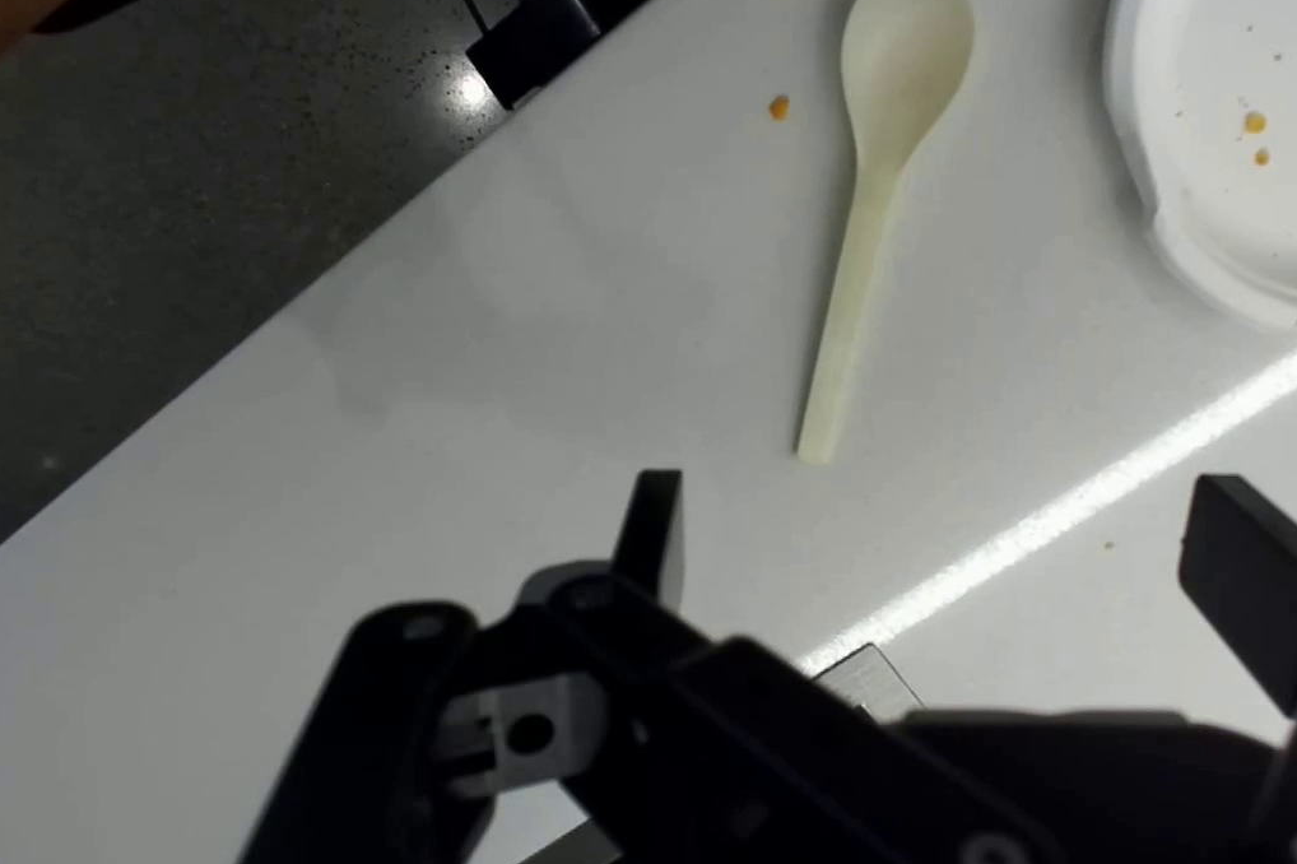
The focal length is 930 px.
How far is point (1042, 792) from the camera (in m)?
0.086
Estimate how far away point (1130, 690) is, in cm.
31.3
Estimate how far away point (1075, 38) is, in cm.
25.5
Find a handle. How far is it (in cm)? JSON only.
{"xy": [877, 181], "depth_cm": 26.6}
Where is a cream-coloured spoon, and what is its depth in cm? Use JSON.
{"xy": [910, 28], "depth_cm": 25.5}
